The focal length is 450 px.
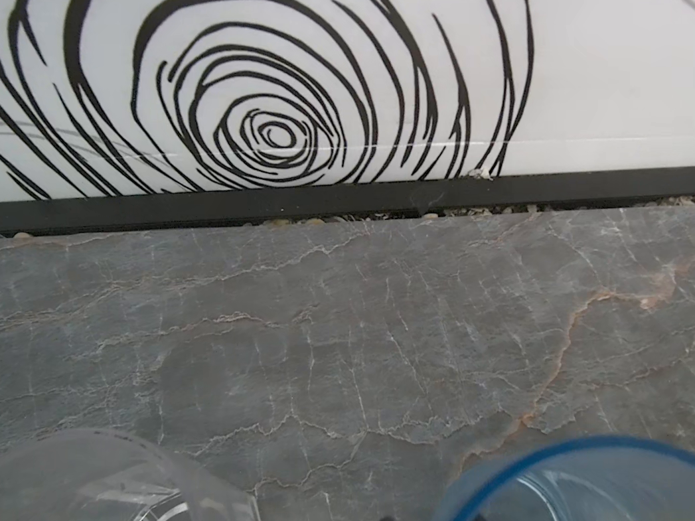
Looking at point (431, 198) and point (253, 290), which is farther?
point (431, 198)

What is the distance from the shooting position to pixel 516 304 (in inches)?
9.39

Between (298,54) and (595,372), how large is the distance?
0.22 meters

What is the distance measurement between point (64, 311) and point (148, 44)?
13.9 centimetres

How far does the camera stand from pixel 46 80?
27.1 cm

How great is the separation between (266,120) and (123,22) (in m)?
0.08

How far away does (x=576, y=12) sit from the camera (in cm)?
21.1

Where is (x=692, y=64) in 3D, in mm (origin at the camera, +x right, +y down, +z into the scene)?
(195, -105, 225)

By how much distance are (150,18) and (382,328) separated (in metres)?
0.18

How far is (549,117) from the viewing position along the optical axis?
0.26 metres

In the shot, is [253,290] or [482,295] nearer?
[482,295]

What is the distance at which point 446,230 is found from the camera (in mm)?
264

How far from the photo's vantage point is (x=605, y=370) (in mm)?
216

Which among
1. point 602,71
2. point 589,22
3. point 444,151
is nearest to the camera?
point 589,22

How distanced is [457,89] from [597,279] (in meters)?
0.13

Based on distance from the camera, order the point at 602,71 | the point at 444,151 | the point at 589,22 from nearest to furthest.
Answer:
1. the point at 589,22
2. the point at 602,71
3. the point at 444,151

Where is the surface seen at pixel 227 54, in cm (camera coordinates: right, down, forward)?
(-5.8, -9.8, 24.9)

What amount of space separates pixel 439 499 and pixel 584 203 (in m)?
0.20

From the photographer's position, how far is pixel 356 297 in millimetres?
254

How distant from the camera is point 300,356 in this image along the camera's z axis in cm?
24.4

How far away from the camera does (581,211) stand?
0.26 metres

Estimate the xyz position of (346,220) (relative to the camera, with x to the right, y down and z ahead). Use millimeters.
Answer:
(2, -23, 293)

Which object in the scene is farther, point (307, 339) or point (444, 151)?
point (444, 151)
